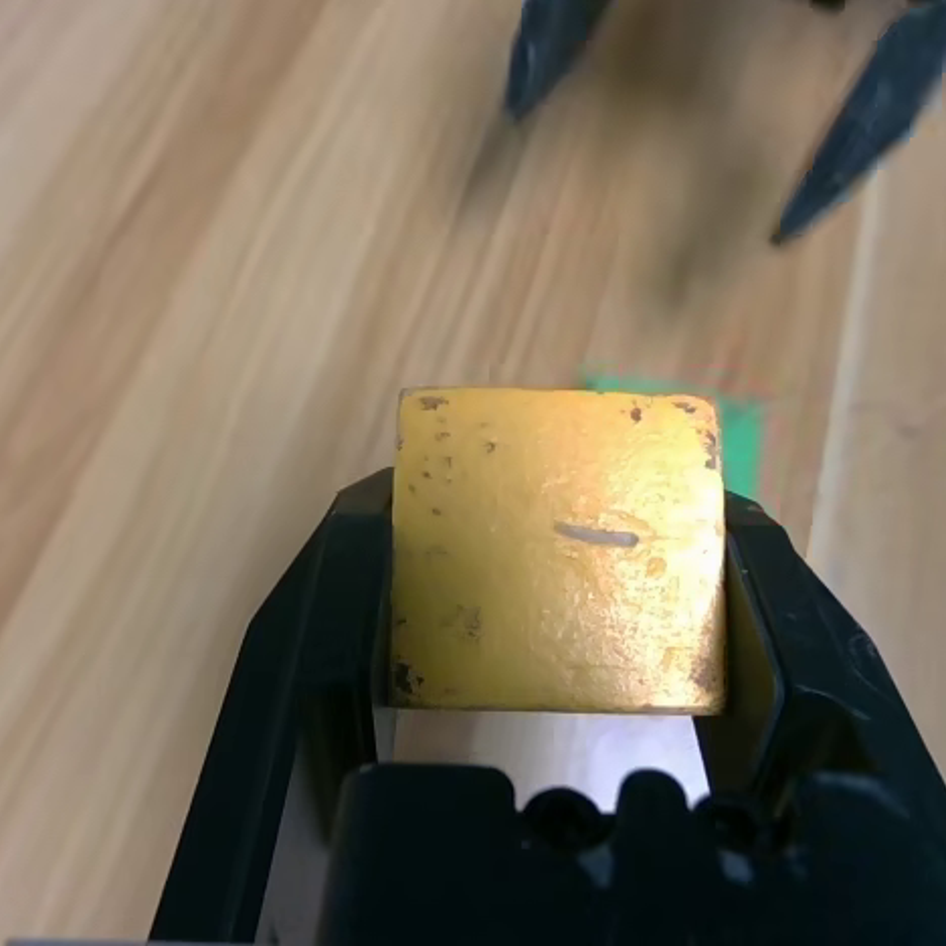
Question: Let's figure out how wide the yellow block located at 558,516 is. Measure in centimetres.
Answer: Approximately 4.1 centimetres.

